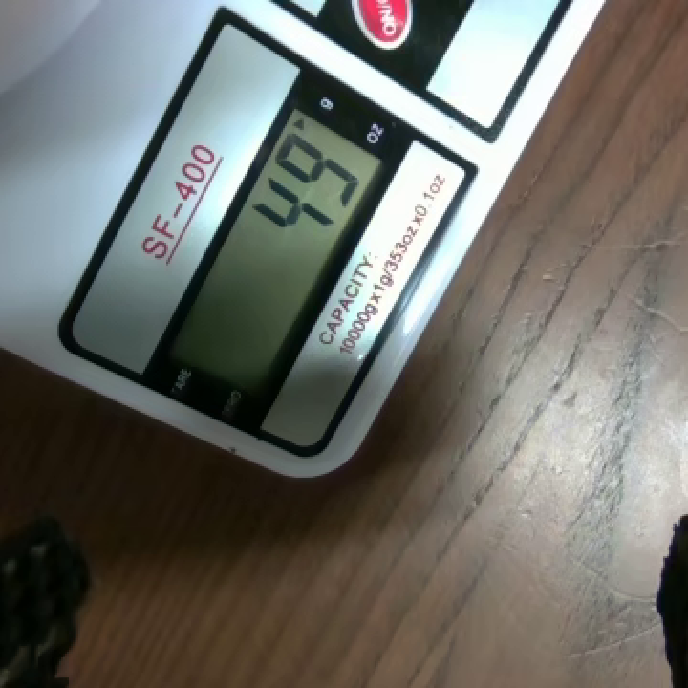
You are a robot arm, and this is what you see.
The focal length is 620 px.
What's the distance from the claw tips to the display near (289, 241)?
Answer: roughly 6.2 cm
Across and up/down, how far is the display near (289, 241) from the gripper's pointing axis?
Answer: 1.7 cm to the left / 3.7 cm up
